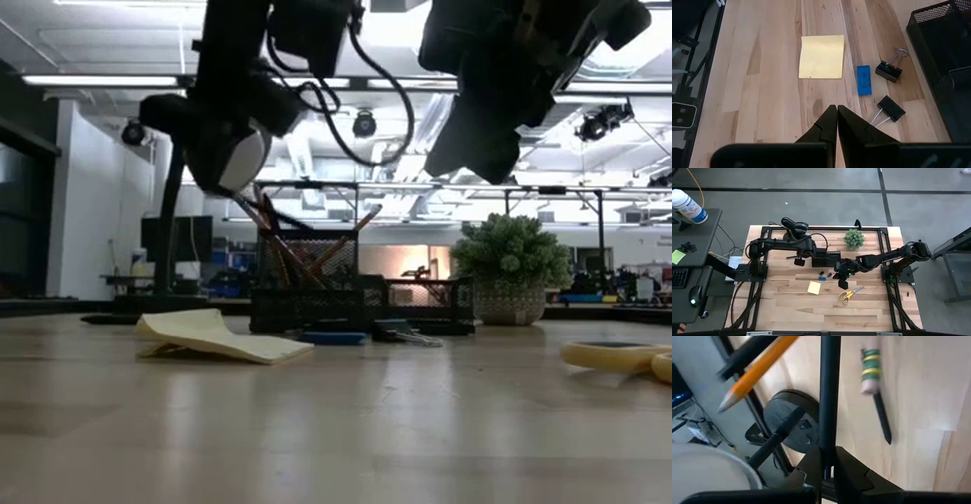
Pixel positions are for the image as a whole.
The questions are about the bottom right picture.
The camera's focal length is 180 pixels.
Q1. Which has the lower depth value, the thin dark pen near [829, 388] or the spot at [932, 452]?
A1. thin dark pen near [829, 388]

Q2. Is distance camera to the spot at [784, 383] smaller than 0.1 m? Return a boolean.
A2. False

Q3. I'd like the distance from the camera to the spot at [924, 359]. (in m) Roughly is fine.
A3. 0.19

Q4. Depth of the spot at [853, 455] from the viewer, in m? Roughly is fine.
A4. 0.33

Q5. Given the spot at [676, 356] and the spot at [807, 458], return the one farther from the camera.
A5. spot at [676, 356]

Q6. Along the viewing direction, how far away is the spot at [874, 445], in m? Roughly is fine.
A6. 0.29

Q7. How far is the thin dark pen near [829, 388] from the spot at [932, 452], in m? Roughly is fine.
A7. 0.23

